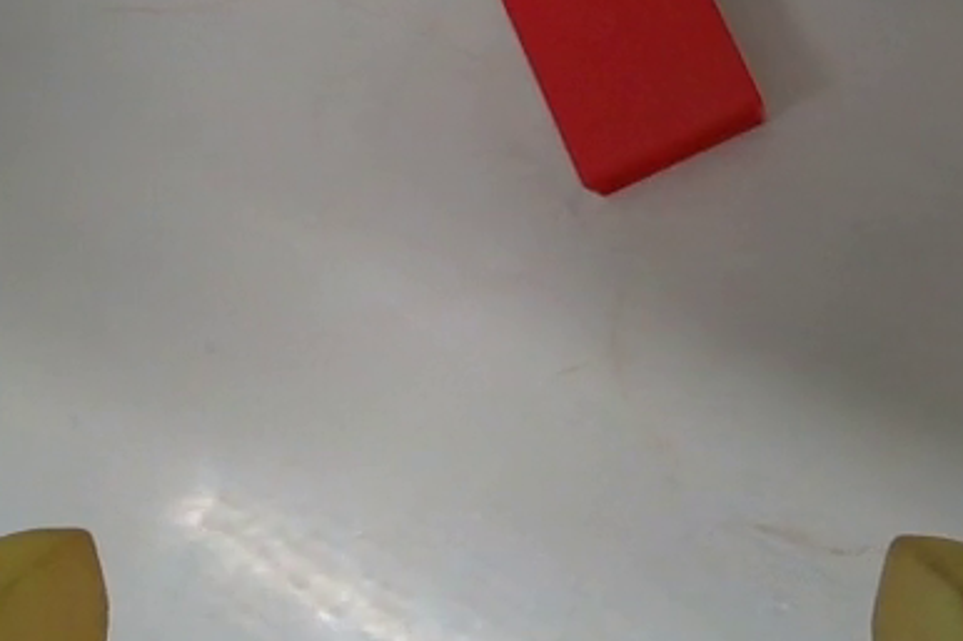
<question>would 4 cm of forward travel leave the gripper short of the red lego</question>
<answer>Yes.</answer>
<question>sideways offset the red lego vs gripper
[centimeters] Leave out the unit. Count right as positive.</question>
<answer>+2.5</answer>
